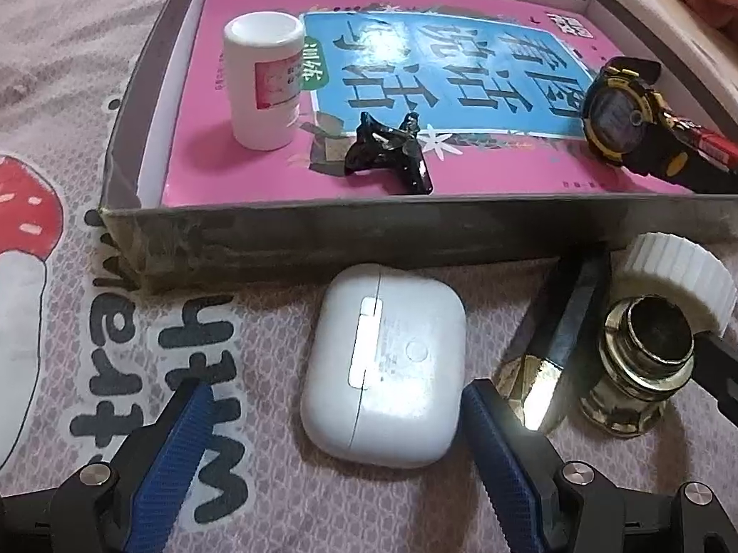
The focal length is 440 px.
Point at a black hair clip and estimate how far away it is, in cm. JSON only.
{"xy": [393, 149], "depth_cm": 14.4}
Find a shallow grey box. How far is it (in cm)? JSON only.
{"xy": [188, 246], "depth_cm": 11.6}
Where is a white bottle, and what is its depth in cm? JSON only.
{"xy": [263, 46], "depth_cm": 12.2}
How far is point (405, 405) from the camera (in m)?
0.11
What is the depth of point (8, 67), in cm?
18.0
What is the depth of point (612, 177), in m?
0.17
